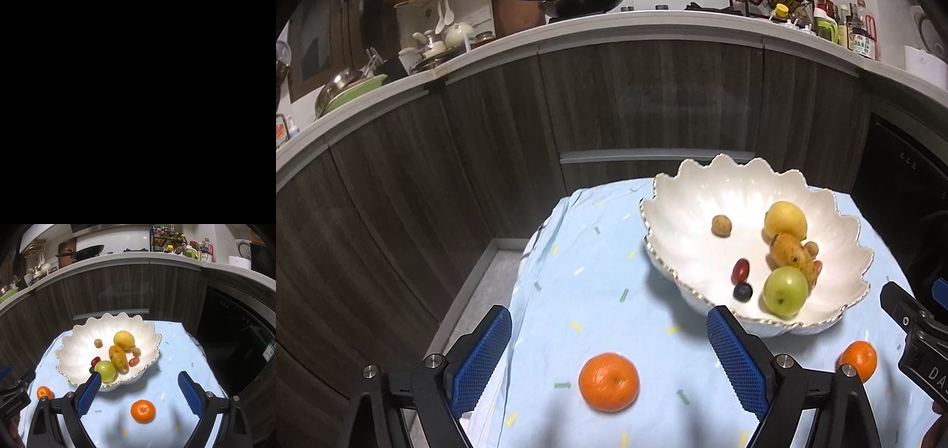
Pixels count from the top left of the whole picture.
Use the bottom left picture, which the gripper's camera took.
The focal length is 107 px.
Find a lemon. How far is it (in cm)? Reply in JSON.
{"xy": [124, 340], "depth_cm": 27.6}
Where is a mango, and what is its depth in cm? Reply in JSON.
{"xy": [118, 357], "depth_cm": 23.3}
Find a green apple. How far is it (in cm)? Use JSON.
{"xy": [105, 371], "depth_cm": 20.7}
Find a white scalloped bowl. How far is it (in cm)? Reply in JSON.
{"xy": [77, 344], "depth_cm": 29.8}
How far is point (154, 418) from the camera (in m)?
0.166
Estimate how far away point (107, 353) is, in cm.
30.3
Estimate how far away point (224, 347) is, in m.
0.469
